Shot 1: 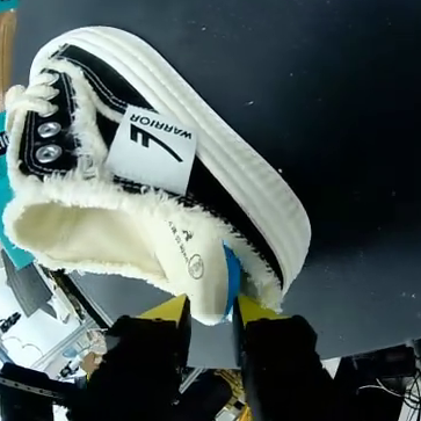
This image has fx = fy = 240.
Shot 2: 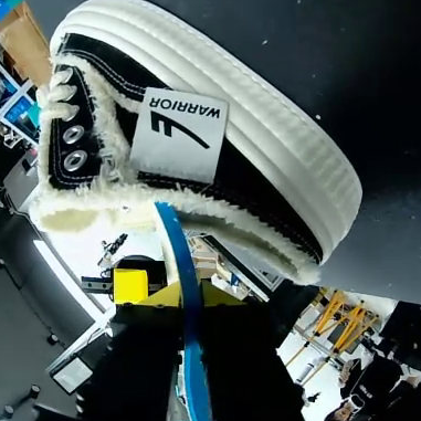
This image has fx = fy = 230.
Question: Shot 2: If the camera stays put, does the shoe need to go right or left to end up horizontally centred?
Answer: Left

